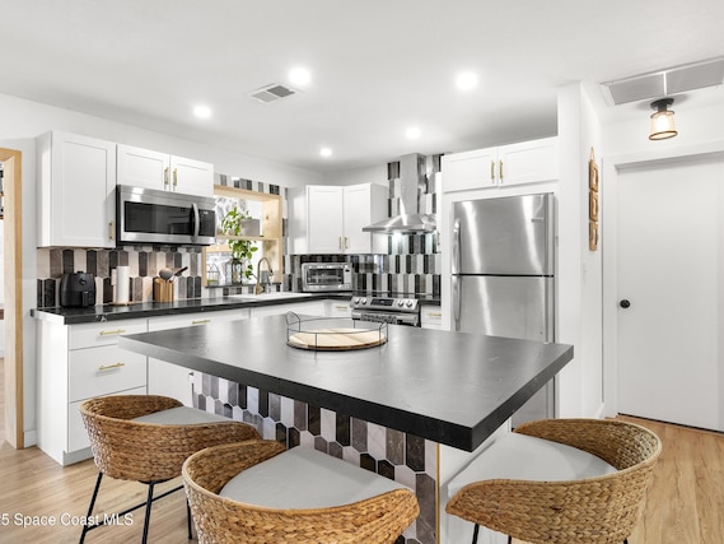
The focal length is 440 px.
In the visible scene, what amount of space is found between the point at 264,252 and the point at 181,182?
1.61 m

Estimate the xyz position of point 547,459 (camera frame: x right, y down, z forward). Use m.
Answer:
(0.53, 0.53, 1.25)

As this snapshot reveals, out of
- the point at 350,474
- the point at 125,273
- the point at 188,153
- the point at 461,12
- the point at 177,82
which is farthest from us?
the point at 188,153

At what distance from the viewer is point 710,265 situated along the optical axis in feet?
10.9

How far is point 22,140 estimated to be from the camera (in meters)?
3.15

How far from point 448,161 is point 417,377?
2826 mm

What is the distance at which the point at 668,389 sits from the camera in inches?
138

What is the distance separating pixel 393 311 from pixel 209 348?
104 inches

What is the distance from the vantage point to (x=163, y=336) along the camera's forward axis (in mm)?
1806

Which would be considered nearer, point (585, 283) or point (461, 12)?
point (461, 12)

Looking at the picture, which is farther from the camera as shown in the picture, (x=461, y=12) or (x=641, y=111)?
(x=641, y=111)

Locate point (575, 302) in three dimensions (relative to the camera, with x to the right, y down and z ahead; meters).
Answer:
(1.44, 0.21, 2.95)

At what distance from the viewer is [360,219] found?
16.1 feet

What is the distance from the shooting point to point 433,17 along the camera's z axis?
2134mm

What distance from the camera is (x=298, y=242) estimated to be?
201 inches

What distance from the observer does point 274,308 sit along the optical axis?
4.19 m

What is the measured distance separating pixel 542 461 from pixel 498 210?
2328 mm

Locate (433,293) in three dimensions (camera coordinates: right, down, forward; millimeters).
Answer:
(773, 234, 4767)

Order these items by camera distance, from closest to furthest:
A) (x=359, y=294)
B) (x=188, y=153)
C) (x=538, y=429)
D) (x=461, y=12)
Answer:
1. (x=538, y=429)
2. (x=461, y=12)
3. (x=188, y=153)
4. (x=359, y=294)

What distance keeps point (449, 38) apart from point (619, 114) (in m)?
1.90

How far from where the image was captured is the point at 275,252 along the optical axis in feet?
16.9

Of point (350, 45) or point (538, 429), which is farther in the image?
point (350, 45)

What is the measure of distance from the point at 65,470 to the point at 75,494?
395 millimetres
